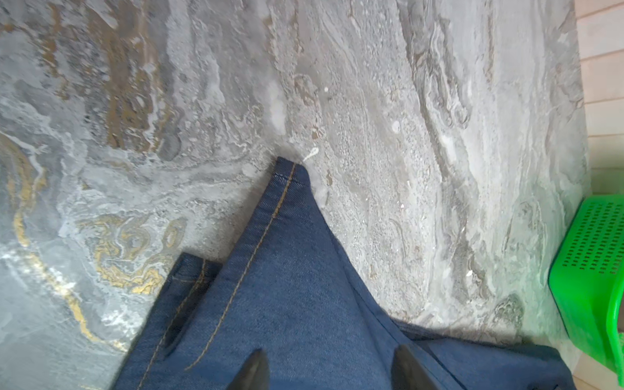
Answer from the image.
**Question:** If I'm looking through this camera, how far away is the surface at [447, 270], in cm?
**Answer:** 30.6 centimeters

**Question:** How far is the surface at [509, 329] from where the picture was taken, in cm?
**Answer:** 40.7 centimeters

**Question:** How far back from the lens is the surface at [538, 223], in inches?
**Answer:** 16.1 inches

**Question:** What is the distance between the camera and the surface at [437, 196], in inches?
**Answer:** 11.1 inches

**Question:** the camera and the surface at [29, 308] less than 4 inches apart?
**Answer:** no

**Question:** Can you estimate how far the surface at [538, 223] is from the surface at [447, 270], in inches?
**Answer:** 9.2 inches

